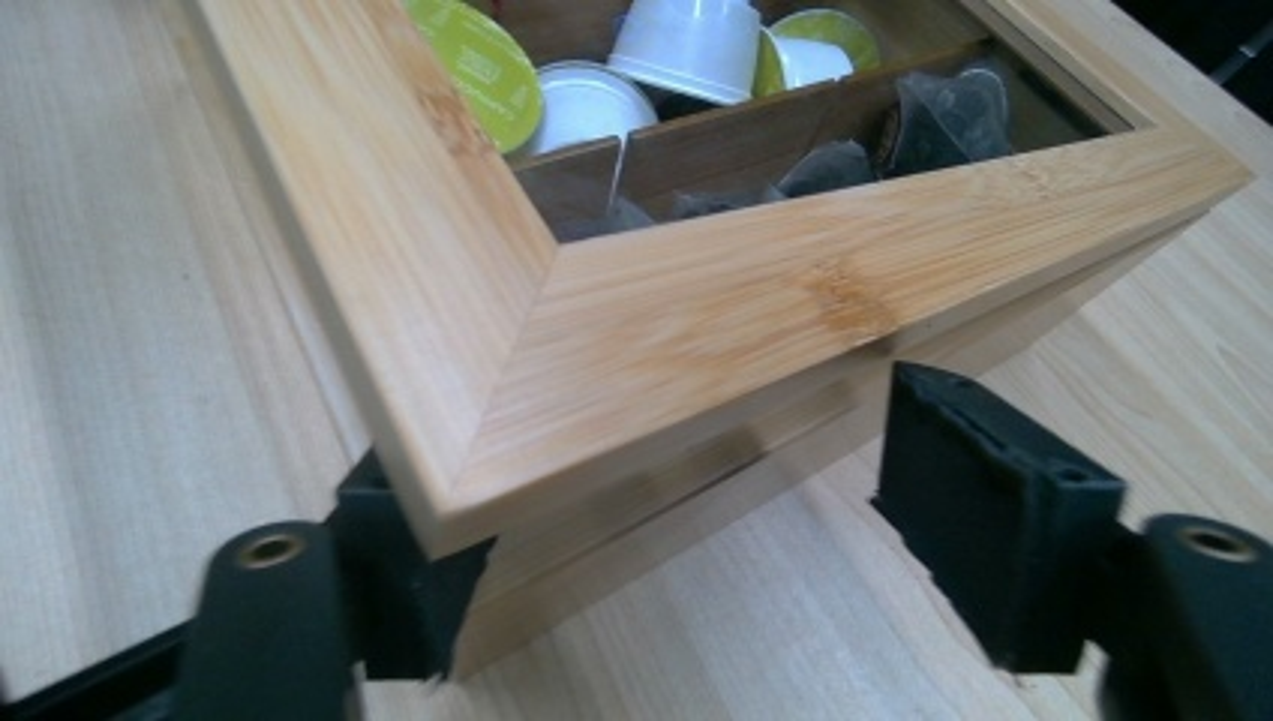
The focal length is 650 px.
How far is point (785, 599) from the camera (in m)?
0.179
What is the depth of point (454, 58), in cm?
16.0
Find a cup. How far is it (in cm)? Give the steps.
Pixel: (686, 40)
Endpoints: (613, 52), (755, 52)
Apparent size = 755 - 613 = 142 px
Real size ≈ 4.2 cm
Distance = focal length * real size / apparent size = 650 * 4.2 / 142 = 19.2 cm
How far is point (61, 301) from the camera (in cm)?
18.2
